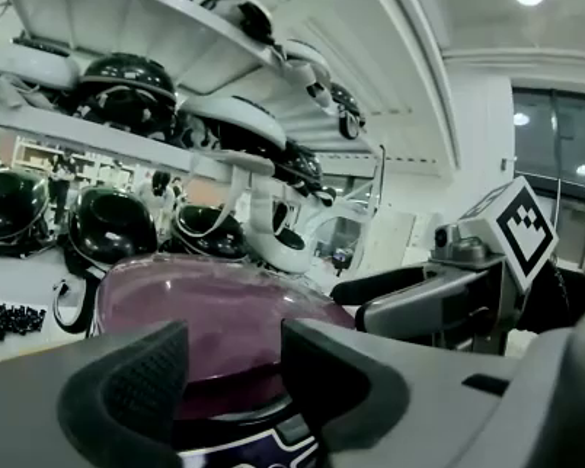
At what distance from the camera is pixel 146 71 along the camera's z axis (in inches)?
14.86

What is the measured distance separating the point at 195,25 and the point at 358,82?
2.25m

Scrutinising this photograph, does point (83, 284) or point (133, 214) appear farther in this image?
point (133, 214)

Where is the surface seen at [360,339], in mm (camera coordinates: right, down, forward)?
(24, 36, 75)

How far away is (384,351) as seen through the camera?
0.208 ft

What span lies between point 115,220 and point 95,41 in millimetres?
777

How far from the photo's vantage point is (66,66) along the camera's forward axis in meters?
0.26

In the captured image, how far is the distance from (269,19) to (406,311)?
78.8 cm

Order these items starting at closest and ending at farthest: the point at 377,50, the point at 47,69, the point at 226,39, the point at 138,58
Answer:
the point at 47,69 → the point at 138,58 → the point at 226,39 → the point at 377,50

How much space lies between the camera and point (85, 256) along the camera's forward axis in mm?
427

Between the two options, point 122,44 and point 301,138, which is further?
point 301,138

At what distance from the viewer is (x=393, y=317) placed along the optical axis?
0.14 metres

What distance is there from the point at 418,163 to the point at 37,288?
4.98m

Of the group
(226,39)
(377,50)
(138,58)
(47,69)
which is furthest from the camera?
(377,50)

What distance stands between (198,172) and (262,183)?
221 millimetres

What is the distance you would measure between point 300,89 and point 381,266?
3.77 metres

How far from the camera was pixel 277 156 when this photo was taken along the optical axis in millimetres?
853

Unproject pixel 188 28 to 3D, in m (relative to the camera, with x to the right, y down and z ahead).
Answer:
(-0.274, -0.628, 0.447)

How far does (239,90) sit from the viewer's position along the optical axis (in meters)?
0.88

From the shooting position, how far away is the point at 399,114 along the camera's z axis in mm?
2518

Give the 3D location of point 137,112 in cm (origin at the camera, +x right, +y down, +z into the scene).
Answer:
(-33.8, -27.8, 36.8)

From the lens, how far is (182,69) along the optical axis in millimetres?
710
